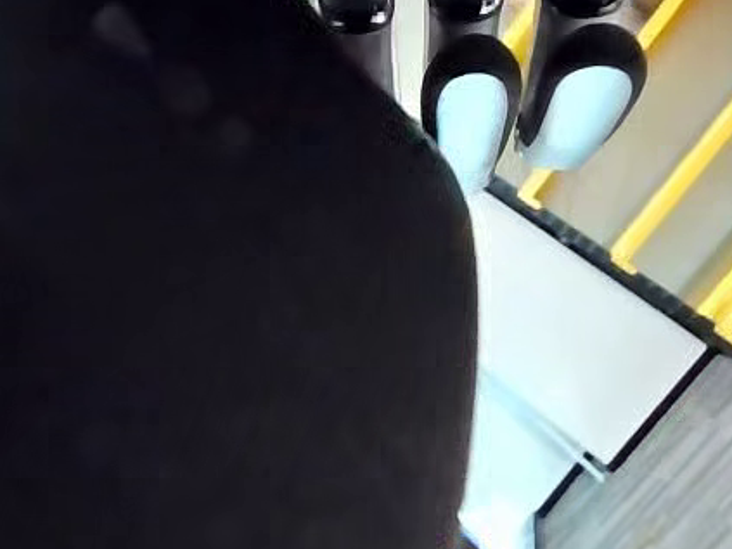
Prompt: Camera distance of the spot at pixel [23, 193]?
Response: 3.9 centimetres

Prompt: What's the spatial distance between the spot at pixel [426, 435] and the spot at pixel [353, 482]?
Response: 1.6 centimetres

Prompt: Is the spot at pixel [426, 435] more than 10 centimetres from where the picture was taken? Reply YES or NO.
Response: NO

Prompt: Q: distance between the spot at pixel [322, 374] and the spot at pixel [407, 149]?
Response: 2.9 centimetres

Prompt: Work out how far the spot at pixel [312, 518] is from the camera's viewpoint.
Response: 6.6 centimetres

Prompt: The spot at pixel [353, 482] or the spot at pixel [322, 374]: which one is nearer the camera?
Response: the spot at pixel [322, 374]

